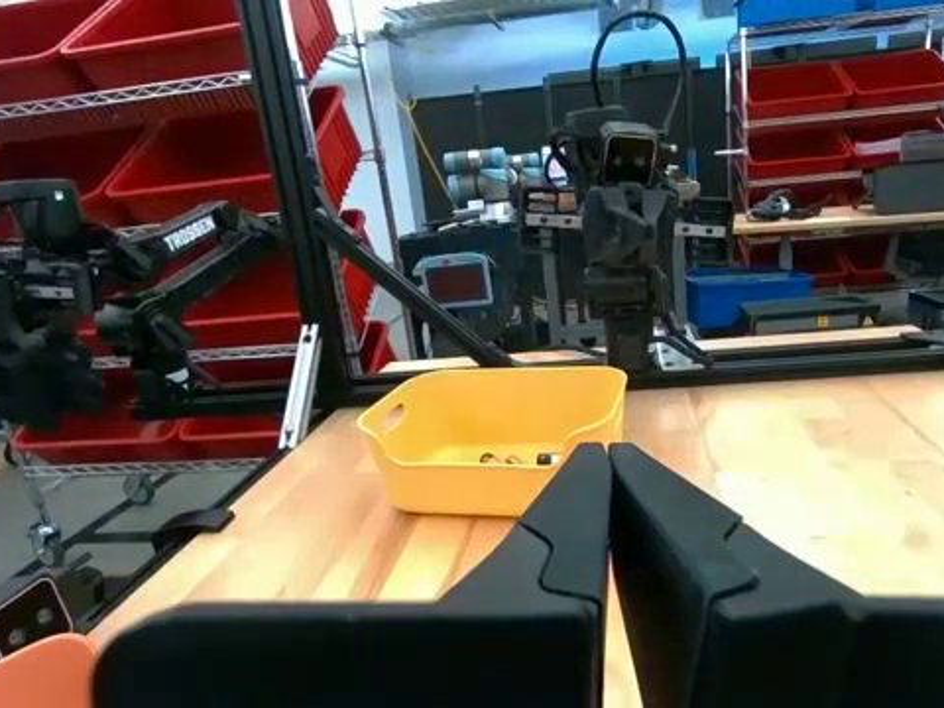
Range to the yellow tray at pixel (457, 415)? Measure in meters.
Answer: 0.584 m
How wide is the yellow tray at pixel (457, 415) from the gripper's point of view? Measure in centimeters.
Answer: 18.7 cm
